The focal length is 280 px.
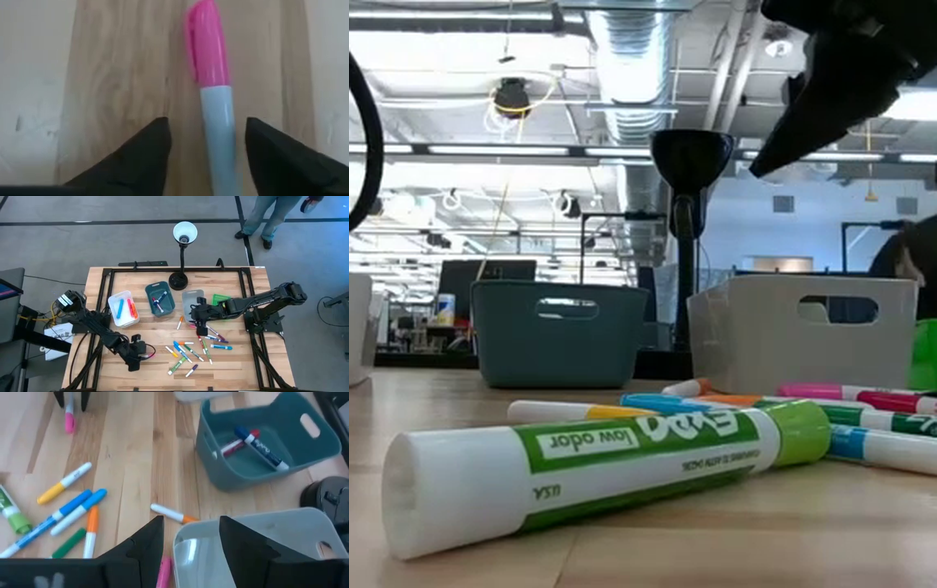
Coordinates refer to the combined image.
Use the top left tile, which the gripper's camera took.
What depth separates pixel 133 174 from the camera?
0.213 ft

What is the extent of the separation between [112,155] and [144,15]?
0.06 metres

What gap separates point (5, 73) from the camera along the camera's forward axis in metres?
0.10

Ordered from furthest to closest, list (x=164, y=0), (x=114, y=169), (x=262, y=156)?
1. (x=164, y=0)
2. (x=262, y=156)
3. (x=114, y=169)

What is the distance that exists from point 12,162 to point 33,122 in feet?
0.05

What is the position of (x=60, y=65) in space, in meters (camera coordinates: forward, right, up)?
(0.102, -0.041, 0.012)

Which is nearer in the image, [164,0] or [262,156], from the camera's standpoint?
[262,156]

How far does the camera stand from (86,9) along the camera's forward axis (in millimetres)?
106

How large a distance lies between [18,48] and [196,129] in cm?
7.1

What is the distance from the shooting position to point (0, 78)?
0.327ft

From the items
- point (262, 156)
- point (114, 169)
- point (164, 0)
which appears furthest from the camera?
point (164, 0)

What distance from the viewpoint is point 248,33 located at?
0.11 meters

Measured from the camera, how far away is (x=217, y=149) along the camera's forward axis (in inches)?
3.81

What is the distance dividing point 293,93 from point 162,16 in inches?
2.41

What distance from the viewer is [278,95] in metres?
0.11

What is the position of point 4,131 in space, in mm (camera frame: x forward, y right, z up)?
(98, -59, -11)

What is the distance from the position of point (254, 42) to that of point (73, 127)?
77 millimetres

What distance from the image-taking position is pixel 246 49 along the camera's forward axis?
111 mm

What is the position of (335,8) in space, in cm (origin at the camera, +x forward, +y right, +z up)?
(11.8, 7.2, 4.0)

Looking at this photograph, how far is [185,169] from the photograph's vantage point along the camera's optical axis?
10.0cm

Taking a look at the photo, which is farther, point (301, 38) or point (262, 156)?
point (301, 38)

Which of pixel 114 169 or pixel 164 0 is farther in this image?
pixel 164 0
